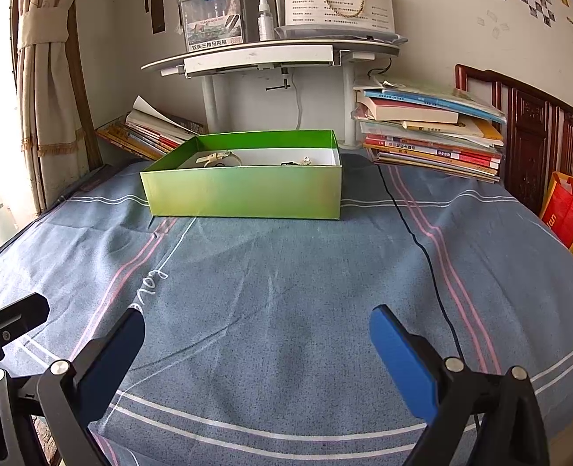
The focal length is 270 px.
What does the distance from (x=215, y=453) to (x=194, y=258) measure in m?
0.208

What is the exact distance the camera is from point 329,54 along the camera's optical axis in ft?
1.133

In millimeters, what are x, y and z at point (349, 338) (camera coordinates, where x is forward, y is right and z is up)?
(199, 51, -83)

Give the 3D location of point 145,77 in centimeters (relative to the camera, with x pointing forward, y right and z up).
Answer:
(61.9, -40.2, 46.2)

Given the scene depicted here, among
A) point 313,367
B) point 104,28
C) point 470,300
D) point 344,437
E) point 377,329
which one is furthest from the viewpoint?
point 104,28

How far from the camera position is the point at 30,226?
0.375 metres

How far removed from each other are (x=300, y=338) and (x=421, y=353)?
140 millimetres

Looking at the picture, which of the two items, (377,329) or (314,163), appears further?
(314,163)

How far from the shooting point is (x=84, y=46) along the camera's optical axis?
42.3 centimetres

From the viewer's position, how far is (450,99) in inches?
14.78

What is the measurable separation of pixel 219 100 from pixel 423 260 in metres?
0.648

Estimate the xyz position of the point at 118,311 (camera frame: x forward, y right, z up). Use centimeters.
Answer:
(21.8, -16.1, -7.7)

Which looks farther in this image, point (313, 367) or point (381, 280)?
point (381, 280)

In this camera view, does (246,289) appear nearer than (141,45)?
Yes

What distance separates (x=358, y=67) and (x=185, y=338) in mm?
634

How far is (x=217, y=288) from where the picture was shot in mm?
250

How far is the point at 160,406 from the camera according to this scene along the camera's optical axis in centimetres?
14.6

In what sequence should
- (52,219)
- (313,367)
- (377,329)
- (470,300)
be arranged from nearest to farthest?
(377,329) < (313,367) < (470,300) < (52,219)

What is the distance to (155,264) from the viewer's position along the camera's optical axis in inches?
11.06

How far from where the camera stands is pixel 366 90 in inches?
16.49

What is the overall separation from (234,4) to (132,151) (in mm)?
440

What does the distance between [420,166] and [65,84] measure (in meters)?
0.777

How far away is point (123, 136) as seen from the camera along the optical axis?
57.5cm
